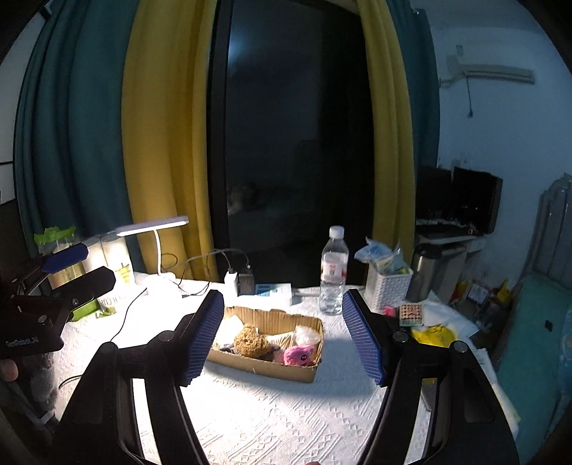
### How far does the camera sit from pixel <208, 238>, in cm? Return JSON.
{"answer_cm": 75.4}

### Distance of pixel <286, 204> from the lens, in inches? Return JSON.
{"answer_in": 39.6}

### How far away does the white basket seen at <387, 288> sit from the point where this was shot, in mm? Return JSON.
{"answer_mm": 495}

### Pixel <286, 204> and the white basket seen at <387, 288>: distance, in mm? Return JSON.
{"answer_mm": 629}

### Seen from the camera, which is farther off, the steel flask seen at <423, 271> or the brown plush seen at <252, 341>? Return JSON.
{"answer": "steel flask"}

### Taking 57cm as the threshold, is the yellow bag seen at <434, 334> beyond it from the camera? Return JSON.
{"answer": false}

